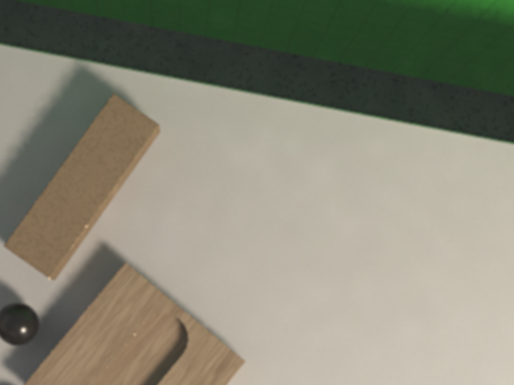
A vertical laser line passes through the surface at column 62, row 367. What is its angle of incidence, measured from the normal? 0°
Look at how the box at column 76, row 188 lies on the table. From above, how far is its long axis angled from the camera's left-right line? 56°
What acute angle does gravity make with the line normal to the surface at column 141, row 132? 1°
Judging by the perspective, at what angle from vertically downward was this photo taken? 9°
